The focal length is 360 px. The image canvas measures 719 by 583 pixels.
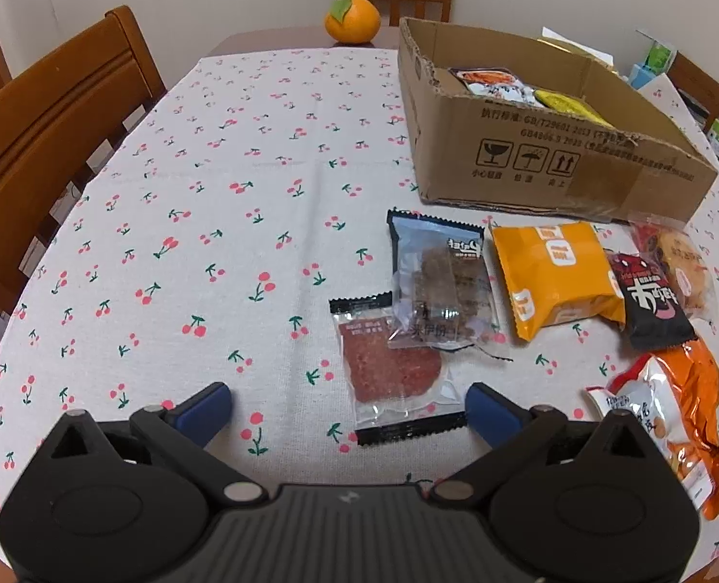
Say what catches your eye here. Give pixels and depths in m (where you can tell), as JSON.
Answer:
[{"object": "clear meat-slice packet", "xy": [391, 367]}, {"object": "open brown cardboard box", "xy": [546, 164], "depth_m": 0.185}, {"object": "yellow-orange snack bag", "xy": [553, 276], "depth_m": 0.158}, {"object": "cherry-print tablecloth", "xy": [256, 179], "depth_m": 0.232}]

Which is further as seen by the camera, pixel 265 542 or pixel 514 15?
pixel 514 15

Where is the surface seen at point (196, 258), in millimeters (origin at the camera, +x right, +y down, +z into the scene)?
(-94, -19, 191)

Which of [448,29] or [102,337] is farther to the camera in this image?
[448,29]

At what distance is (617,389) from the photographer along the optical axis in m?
0.139

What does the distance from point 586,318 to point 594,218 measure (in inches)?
3.67

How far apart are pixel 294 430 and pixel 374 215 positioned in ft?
0.431

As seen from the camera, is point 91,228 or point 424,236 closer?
point 424,236

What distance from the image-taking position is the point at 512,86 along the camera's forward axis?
31.0 cm

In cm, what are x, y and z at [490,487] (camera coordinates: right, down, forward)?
(2.6, 3.8, 5.9)

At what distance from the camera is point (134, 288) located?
0.178 m

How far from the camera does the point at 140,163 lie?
0.252 meters

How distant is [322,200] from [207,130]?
0.152m

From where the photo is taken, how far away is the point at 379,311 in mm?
173

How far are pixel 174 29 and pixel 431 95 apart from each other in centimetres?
135.4

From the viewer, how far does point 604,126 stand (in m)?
0.158

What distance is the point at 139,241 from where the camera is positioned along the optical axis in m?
0.199

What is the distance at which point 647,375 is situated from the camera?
0.139 meters
